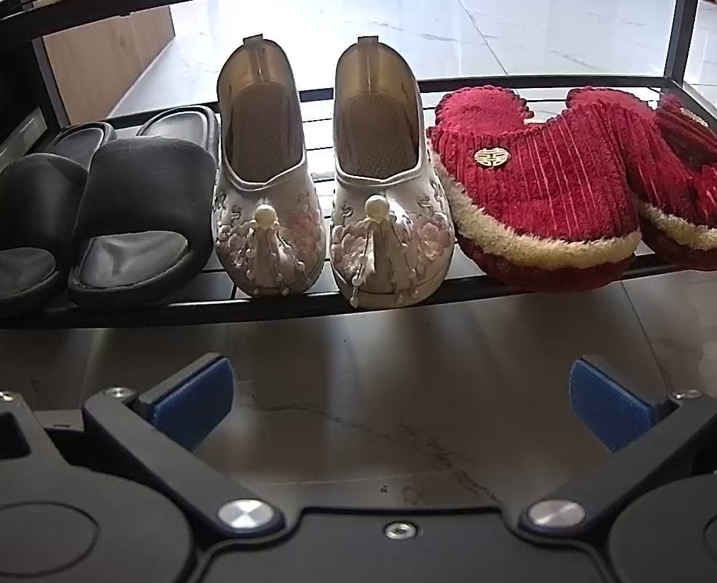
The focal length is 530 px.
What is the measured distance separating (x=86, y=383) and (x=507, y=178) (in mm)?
351

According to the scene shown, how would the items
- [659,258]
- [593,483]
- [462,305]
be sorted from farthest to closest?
[462,305] → [659,258] → [593,483]

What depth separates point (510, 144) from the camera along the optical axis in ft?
1.282

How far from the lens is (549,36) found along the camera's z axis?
0.796m

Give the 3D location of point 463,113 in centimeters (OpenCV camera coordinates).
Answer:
(9.6, -16.2, 46.2)

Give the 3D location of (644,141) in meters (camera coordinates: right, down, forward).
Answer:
(0.214, -0.110, 0.345)

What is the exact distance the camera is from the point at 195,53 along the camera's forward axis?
84.8 centimetres

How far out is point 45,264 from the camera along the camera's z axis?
36.3 cm

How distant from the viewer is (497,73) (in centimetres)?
69.0

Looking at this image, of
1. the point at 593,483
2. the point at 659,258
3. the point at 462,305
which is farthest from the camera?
the point at 462,305

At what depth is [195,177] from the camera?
0.396 m

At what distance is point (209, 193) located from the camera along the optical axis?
0.406 metres

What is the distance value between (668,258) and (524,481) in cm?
17.5

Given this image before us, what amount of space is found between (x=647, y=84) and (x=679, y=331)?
1.124 feet

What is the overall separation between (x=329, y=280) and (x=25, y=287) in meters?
0.235

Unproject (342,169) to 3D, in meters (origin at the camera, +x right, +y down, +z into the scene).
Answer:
(-0.011, -0.082, 0.354)

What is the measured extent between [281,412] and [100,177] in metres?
0.223

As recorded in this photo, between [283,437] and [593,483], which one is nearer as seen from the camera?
[593,483]

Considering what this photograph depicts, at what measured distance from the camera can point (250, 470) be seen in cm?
31.2

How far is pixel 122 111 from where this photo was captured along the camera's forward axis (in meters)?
0.702

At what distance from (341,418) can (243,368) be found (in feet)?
0.267

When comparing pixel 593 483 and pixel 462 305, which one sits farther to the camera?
pixel 462 305
